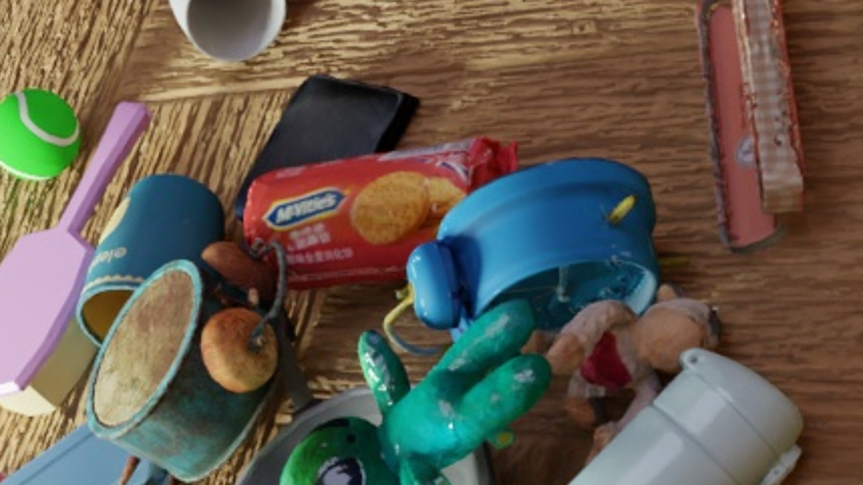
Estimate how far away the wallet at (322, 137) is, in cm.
117.6
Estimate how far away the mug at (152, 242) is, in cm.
118.4
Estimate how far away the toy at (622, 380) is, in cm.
95.0
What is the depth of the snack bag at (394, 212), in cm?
107.7
